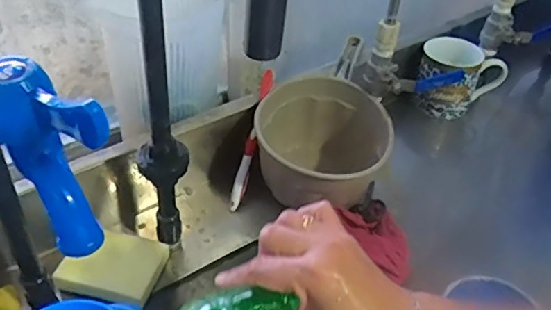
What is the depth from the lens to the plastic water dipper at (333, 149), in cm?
70.7
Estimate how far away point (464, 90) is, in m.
0.81
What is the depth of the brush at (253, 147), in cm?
70.4
